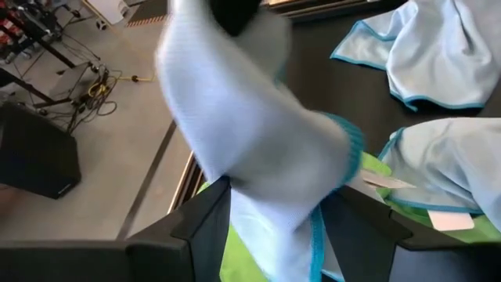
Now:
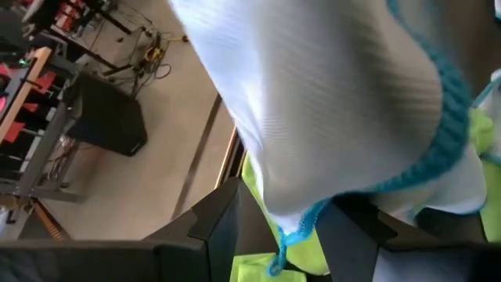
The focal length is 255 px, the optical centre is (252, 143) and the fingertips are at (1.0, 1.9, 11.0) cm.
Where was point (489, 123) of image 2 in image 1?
[389, 172]
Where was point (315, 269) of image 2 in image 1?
out of view
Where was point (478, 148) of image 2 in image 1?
[382, 191]
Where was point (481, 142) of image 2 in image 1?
[385, 187]
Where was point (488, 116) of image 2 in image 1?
[389, 166]
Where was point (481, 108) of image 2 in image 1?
[384, 161]
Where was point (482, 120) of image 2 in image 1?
[385, 169]
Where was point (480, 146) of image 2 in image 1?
[384, 190]
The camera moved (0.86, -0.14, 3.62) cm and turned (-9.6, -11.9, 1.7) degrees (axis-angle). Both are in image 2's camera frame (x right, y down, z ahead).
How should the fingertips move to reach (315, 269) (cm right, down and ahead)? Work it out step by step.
Same point in image 1: out of view, so can't triangulate
Depth by eye ~ 30.9 cm
Right of the camera = (x - centre x) * depth / focal length = (315 - 252) * 30.9 / 255 = 7.6 cm
Down from the camera = (y - centre y) * depth / focal length = (269 - 143) * 30.9 / 255 = 15.3 cm
Offset = (right, down, depth) - fingertips = (7.6, 15.3, 30.9) - (1.0, 1.9, 11.0) = (6.6, 13.4, 19.9) cm
Would closing now pinch that exact spot? no
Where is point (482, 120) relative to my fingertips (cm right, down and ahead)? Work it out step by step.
Same point in image 1: (385, 169)
Lens distortion: small, but the point shifts too little to triangulate reliably
Depth by eye ~ 24.5 cm
Right of the camera ~ 22.4 cm
Down from the camera ~ -2.3 cm
Offset = (right, down, depth) - fingertips = (22.4, -2.3, 24.5) - (1.0, 1.9, 11.0) = (21.4, -4.2, 13.5) cm
Would closing now pinch that exact spot? no
